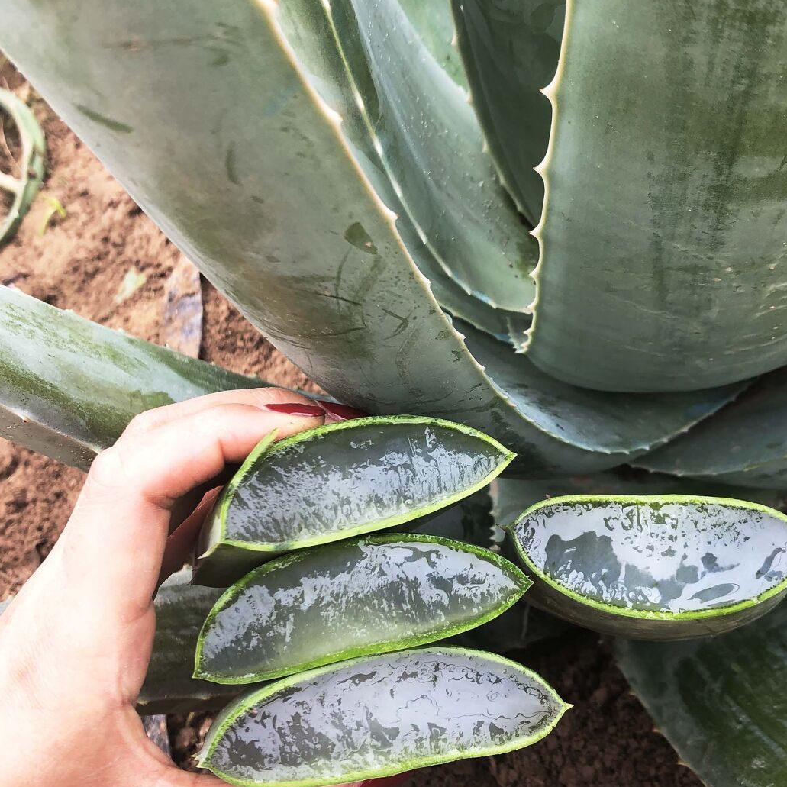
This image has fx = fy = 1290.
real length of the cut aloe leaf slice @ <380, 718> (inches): 3
